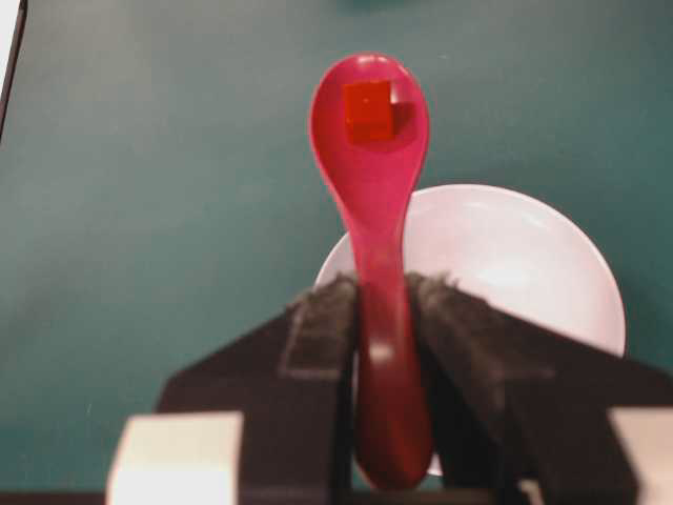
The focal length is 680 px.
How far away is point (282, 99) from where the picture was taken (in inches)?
19.67

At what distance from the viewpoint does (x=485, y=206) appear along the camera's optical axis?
372mm

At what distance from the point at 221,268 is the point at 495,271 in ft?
0.57

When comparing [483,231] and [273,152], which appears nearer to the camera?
[483,231]

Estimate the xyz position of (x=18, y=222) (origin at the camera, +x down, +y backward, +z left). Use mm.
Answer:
(-29, -495, 227)

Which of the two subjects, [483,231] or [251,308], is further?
[251,308]

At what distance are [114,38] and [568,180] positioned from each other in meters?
0.38

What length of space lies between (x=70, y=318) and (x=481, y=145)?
29.3cm

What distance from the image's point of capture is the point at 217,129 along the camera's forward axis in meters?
0.50

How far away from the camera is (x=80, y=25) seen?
57.8 centimetres

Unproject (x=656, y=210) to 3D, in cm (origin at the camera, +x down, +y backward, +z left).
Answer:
(-3.1, -40.6, -19.3)

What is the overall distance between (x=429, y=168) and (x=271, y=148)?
11.3cm

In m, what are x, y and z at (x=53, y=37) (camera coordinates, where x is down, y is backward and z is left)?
(-0.191, -0.578, 0.236)

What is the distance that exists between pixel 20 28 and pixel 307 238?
1.149ft

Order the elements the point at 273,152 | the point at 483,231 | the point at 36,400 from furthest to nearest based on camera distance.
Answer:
the point at 273,152 → the point at 36,400 → the point at 483,231

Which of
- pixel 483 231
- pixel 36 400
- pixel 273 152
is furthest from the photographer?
pixel 273 152

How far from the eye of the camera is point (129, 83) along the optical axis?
1.761ft

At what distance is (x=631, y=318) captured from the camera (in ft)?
1.25

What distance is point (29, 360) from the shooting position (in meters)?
0.44

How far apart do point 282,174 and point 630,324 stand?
23.9cm

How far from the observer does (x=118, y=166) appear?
1.642ft

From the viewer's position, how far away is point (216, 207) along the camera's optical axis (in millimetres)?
468

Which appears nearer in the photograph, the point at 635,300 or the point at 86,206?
the point at 635,300
